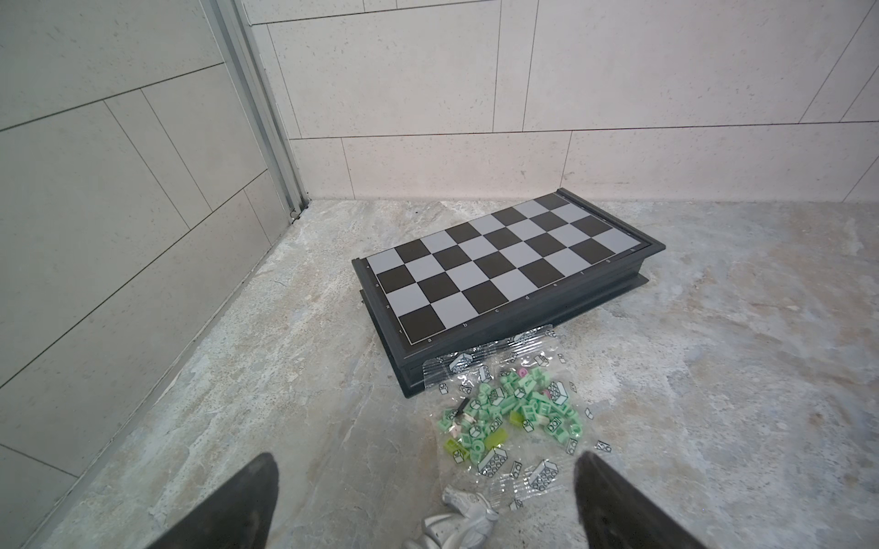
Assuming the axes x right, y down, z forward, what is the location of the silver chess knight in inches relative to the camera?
(0.6, 4.5, 6.2)
